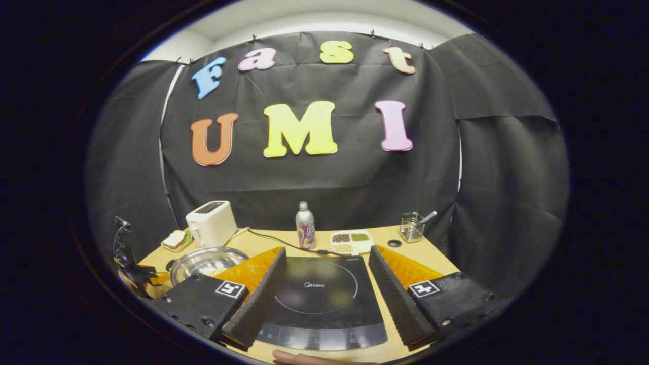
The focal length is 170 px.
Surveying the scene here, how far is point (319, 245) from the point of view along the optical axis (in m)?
0.609

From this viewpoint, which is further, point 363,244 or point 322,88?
point 322,88

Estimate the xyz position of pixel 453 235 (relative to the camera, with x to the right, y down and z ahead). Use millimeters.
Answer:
(816, 369, 766)

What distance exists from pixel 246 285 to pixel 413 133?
0.908m

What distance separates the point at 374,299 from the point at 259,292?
324mm

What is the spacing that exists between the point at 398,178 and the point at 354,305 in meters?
0.699

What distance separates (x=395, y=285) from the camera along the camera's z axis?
0.075 meters

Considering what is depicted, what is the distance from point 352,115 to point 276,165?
46.9 centimetres

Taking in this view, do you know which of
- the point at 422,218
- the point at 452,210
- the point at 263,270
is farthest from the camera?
the point at 452,210

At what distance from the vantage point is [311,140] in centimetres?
76.6

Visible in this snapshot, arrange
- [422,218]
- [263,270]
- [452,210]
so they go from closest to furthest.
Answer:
[263,270] → [422,218] → [452,210]

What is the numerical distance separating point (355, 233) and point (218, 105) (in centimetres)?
103.2

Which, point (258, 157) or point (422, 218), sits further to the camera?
point (258, 157)

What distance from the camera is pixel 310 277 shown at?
0.364m

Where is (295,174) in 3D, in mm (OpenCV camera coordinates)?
(-148, -61, 797)

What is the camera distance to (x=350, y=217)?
32.99 inches

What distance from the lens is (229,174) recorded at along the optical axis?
77.4cm

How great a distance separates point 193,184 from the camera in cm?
74.2

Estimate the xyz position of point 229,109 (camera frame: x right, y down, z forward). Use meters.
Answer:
(-0.521, -0.467, 0.687)

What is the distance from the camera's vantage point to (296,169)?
793mm

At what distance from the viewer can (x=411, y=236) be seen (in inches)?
21.43

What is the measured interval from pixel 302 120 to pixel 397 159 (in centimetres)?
51.8

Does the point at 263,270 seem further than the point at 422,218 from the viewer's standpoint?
No
